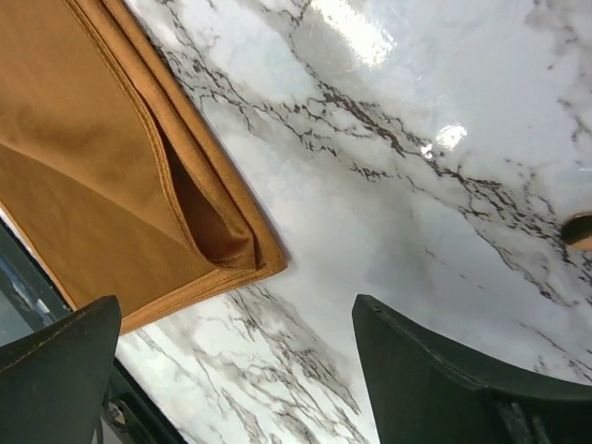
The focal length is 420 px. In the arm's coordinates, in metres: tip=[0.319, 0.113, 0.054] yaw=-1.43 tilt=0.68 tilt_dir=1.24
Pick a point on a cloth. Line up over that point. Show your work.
Cloth: at (45, 86)
Going straight down, the gripper lands at: (287, 259)
Offset right in the image ≈ -0.151 m
Offset up in the image ≈ 0.051 m
Image right, in the arm's axes = (cos(yaw), sin(yaw)) = (cos(-1.43), sin(-1.43)) = (0.140, -0.990)
Image up, in the arm's axes = (-sin(yaw), cos(yaw)) = (0.990, 0.140)
Move = offset right × image right + offset up × image up = -0.151 × (0.140, -0.990) + 0.051 × (0.990, 0.140) = (0.029, 0.157) m
New position = tip + move = (0.319, 0.113) + (0.029, 0.157) = (0.348, 0.270) m
Distance to move = √(0.029² + 0.157²) = 0.160 m
Lined up before moving (within 0.02 m)? 0.160 ≥ 0.02, so no
